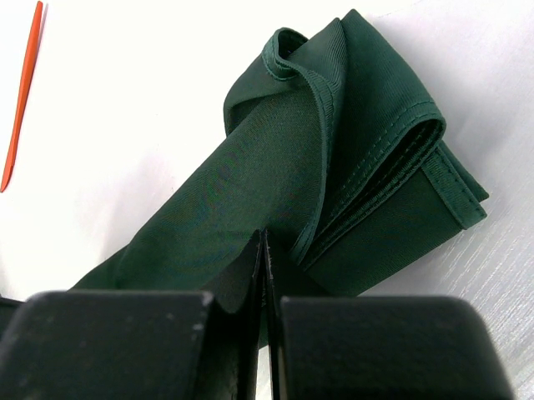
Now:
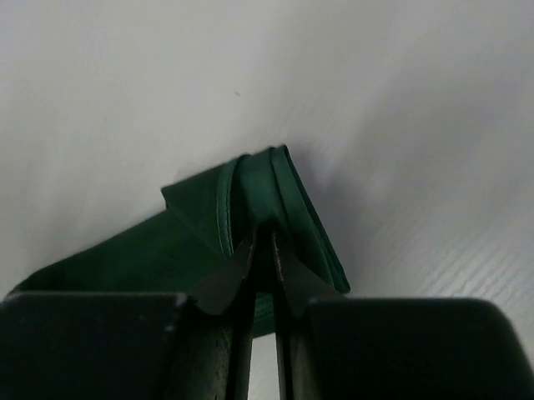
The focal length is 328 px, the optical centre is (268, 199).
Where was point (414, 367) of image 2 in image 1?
on the gripper
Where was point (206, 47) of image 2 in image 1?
out of view
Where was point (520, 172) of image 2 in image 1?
out of view
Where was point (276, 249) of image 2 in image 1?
on the gripper
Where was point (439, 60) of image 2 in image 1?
out of view
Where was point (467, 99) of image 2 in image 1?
out of view
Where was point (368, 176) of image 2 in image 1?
out of view
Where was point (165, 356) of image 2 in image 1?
on the gripper
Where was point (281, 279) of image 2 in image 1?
on the gripper
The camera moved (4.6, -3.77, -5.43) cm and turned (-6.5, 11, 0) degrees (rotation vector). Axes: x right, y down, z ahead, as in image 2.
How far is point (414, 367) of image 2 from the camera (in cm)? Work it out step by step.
Same point in image 1: it moves with the camera, so can't triangulate
Estimated depth ≈ 2.9 cm
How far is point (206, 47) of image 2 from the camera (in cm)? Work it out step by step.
Same point in image 1: out of view, so can't triangulate
Estimated depth ≈ 18.6 cm
